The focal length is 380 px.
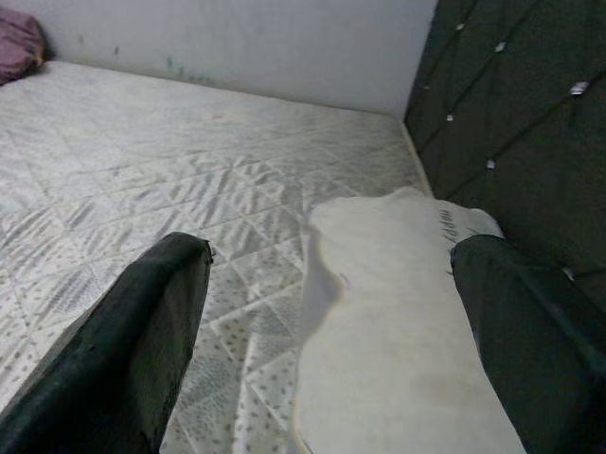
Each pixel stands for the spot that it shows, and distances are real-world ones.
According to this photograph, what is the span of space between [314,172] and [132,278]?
0.887 meters

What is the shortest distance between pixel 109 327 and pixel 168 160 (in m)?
0.905

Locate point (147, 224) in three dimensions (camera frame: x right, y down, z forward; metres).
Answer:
(-0.285, 0.002, 0.706)

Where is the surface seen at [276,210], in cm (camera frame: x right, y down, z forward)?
(-5.5, -2.7, 79.9)

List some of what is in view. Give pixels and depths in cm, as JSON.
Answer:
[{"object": "pillow", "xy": [398, 331], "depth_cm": 38.7}]

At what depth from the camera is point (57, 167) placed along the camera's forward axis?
81.8 centimetres

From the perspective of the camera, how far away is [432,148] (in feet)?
3.226

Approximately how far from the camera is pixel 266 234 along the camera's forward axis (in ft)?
2.413

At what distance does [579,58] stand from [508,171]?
0.590 ft

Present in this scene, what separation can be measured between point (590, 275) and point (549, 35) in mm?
368

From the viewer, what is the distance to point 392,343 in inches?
14.89

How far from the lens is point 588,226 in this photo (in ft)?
1.453

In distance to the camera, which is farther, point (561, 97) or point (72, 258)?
point (72, 258)

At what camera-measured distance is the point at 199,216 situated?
0.749 metres

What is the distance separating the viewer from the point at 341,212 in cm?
61.7

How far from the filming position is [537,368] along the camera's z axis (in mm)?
70

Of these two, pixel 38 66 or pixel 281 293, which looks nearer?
pixel 281 293

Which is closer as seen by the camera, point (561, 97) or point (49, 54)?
point (561, 97)
